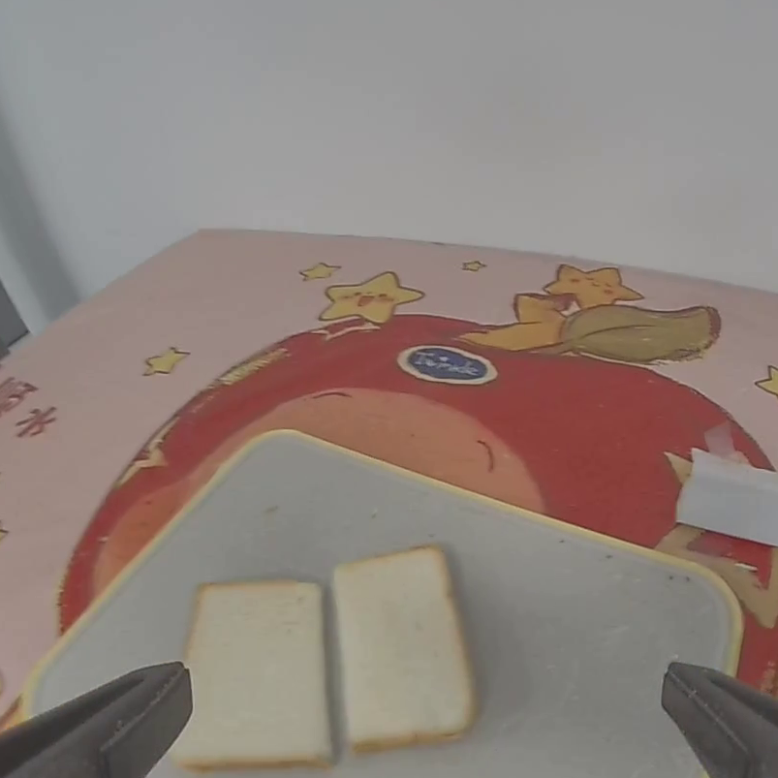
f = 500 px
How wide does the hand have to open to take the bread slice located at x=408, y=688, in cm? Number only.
4.5
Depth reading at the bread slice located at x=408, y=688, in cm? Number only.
16.2
